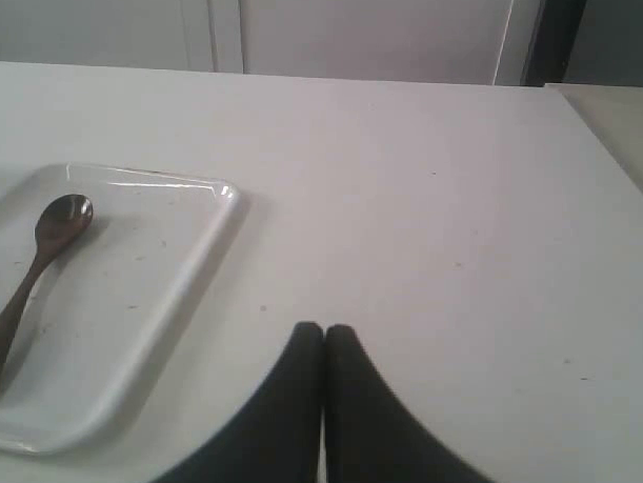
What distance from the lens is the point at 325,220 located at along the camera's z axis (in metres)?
0.439

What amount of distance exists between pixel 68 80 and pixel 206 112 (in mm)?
241

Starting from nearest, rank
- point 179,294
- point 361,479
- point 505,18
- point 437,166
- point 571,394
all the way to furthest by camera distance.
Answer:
point 361,479 → point 571,394 → point 179,294 → point 437,166 → point 505,18

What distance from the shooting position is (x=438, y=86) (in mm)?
696

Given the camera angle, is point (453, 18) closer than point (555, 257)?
No

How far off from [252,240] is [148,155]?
0.195 metres

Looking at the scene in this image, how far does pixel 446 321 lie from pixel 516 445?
0.292ft

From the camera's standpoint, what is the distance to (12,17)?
1.035 metres

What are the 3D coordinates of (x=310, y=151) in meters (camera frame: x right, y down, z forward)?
(-0.011, -0.096, 0.544)

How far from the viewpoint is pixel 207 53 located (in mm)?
1056

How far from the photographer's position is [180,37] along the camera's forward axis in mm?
1041

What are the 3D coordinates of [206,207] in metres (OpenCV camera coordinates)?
(-0.101, -0.030, 0.456)

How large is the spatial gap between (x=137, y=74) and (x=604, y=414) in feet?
2.318

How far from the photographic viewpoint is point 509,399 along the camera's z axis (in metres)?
0.297

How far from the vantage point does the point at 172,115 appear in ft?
2.053

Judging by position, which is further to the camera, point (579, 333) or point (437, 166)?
point (437, 166)

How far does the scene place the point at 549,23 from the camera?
0.998m

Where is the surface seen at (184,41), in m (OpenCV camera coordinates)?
(-0.277, -0.405, 1.045)

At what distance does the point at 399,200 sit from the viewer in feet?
1.522

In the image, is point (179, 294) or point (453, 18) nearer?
point (179, 294)

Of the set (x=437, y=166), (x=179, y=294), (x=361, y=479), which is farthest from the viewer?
(x=437, y=166)

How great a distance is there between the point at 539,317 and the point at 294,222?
20.1 cm

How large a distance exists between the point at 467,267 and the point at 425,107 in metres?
0.312
